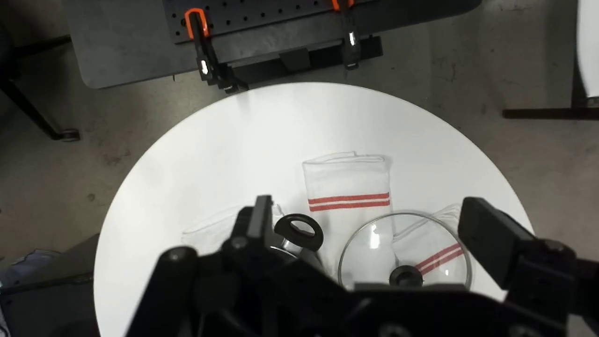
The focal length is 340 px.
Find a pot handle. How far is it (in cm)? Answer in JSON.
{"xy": [310, 239], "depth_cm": 57.0}
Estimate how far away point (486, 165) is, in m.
0.627
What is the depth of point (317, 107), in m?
0.653
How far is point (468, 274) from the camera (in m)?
0.655
